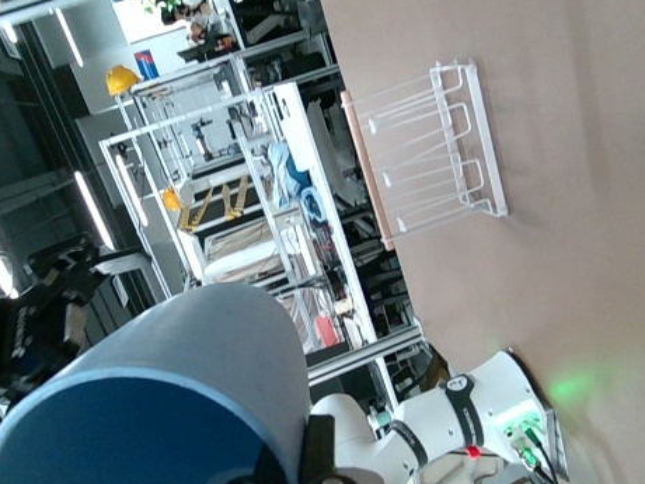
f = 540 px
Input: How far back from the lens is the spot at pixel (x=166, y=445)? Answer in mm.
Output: 189
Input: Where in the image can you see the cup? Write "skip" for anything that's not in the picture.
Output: (x=152, y=425)
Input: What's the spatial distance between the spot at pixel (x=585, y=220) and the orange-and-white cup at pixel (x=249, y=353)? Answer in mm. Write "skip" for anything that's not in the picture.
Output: skip
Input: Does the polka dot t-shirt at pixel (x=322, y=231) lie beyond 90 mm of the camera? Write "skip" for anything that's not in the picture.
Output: skip
